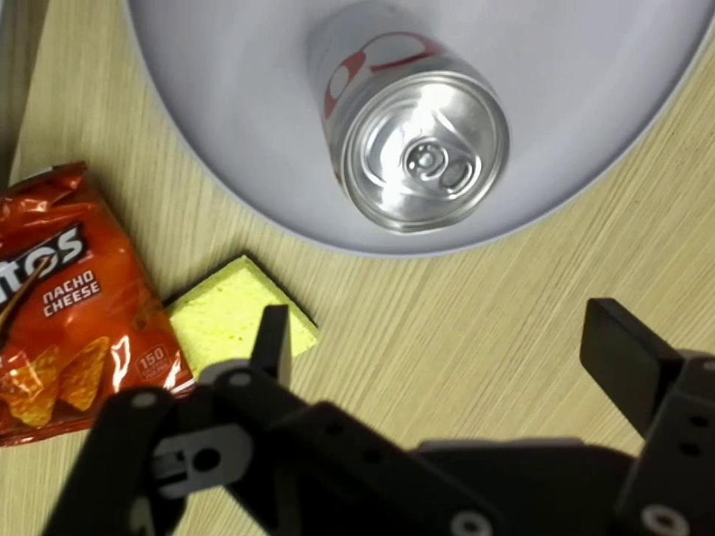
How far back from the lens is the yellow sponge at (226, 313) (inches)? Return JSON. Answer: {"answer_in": 11.7}
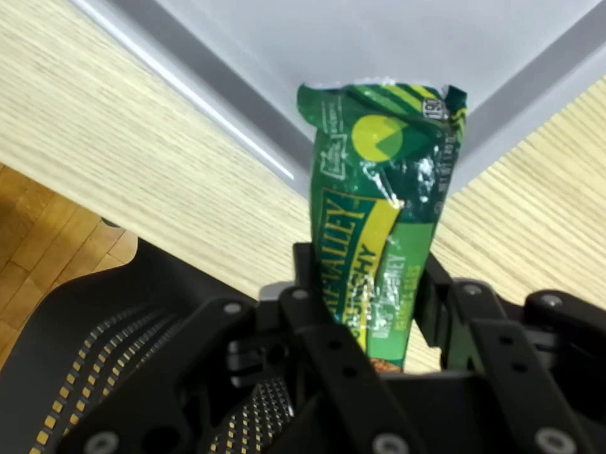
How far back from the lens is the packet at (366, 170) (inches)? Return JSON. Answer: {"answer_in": 5.2}
